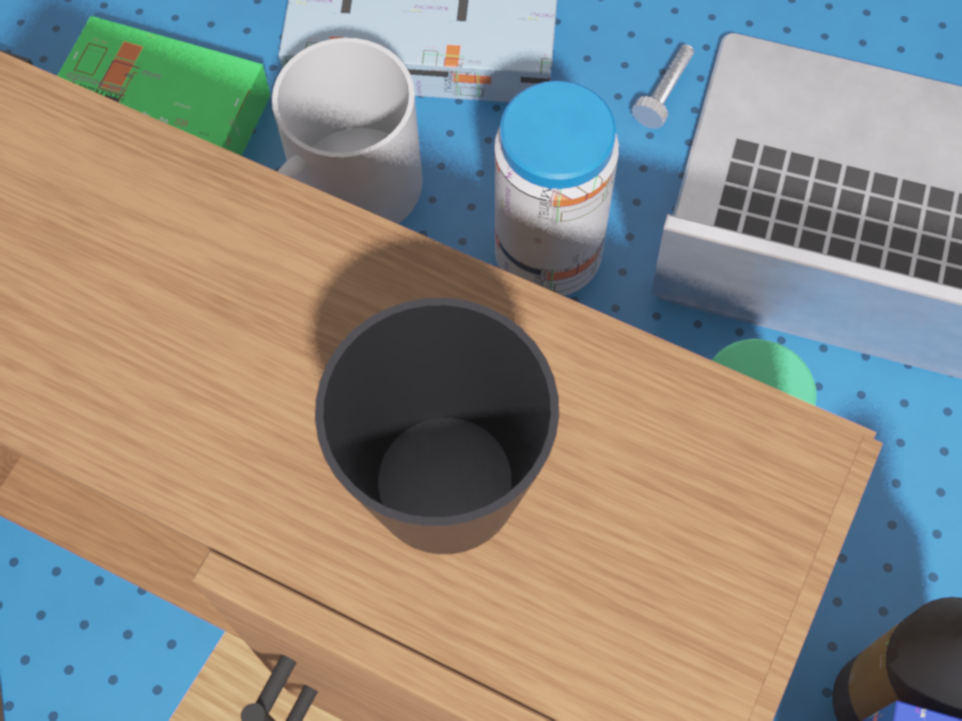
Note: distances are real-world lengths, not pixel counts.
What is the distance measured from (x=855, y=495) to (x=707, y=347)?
33.0cm

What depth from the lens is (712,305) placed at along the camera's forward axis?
84.3cm

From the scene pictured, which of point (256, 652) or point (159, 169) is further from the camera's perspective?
point (256, 652)

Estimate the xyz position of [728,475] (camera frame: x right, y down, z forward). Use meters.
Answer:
(0.101, 0.047, 0.539)

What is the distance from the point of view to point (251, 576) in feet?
1.720

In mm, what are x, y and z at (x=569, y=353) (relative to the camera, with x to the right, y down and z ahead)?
(38, -3, 561)

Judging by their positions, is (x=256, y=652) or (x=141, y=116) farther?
(x=256, y=652)

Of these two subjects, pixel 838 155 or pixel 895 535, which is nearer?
pixel 895 535

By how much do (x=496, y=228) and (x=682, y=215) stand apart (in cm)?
13.3

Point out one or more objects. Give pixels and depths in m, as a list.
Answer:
- mug (351, 116): 0.910 m
- cup (438, 420): 0.546 m

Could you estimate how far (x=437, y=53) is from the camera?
0.906 meters

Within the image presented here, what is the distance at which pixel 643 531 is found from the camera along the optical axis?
53.0 centimetres

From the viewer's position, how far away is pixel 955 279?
0.863 m

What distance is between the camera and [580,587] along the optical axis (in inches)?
20.53

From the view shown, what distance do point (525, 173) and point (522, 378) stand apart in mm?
277

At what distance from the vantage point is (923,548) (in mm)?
805

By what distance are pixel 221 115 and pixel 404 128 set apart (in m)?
0.150

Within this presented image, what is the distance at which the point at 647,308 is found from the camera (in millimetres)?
871
